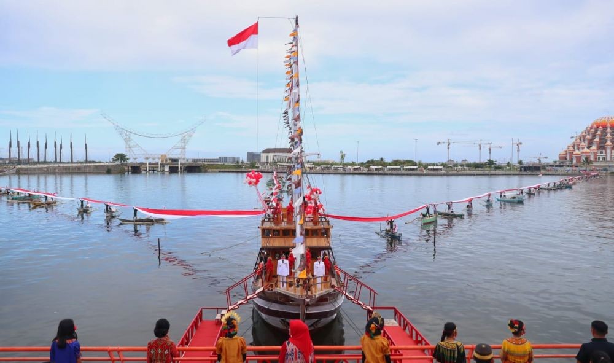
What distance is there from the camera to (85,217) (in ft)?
221

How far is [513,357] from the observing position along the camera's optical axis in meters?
9.00

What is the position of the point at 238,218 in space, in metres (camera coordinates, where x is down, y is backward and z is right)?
(6.31, -70.50, -11.72)

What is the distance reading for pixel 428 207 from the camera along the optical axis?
6097 cm

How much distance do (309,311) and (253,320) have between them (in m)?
6.20

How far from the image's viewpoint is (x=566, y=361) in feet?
66.4

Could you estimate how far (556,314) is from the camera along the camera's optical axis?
25.8 metres

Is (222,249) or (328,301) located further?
(222,249)

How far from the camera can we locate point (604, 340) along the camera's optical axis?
8094 millimetres

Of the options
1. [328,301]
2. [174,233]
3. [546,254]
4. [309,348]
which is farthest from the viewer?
[174,233]

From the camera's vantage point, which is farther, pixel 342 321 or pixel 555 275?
pixel 555 275

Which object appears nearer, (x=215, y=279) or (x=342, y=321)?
(x=342, y=321)

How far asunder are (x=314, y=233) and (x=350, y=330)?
243 inches

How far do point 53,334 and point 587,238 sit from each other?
55.6 m

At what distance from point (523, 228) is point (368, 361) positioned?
187 ft

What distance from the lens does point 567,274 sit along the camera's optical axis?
1352 inches

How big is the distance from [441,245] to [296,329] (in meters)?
42.4

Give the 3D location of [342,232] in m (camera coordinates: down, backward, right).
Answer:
(6.93, -56.00, 4.89)

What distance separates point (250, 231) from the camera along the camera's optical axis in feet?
188

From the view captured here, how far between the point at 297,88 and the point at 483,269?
25.8 meters

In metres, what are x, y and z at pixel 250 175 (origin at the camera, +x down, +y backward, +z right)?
(-0.29, -21.28, -2.90)

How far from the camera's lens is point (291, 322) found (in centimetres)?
788

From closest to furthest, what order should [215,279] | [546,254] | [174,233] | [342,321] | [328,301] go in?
1. [328,301]
2. [342,321]
3. [215,279]
4. [546,254]
5. [174,233]
